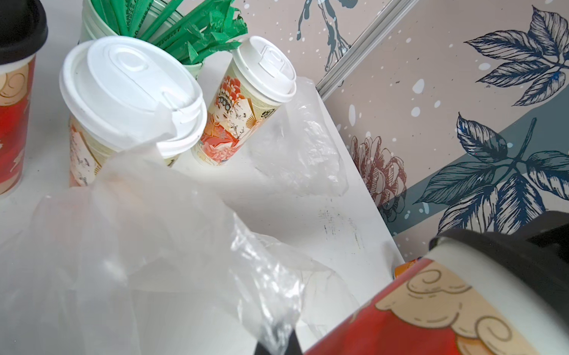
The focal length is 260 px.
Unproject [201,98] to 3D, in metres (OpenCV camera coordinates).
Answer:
(-0.061, -0.054, 0.185)

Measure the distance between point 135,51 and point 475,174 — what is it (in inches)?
26.67

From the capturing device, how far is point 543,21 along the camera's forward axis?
0.521 metres

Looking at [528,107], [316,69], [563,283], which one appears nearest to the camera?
[563,283]

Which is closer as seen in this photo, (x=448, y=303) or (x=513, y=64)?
(x=448, y=303)

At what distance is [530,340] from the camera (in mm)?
81

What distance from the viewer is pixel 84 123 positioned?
14.1cm

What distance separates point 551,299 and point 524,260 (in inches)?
0.49

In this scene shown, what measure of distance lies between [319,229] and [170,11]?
395 millimetres

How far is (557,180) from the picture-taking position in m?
0.496

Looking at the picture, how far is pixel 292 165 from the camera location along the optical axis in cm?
53.6

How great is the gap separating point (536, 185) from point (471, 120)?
0.172 m

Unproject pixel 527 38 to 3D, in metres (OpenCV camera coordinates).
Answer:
(0.484, -0.258, 0.536)

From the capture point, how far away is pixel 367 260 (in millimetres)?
549

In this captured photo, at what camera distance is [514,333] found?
8.3 cm

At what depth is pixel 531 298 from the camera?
0.282ft

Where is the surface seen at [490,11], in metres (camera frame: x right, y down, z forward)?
(0.450, -0.339, 0.587)

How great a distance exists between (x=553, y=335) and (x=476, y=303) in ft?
0.062

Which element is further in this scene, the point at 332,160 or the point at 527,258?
the point at 332,160

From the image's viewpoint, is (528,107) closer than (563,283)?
No

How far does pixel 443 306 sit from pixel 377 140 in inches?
28.52

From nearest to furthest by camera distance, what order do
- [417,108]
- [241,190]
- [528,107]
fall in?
1. [241,190]
2. [528,107]
3. [417,108]

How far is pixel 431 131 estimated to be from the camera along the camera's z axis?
66.2 centimetres
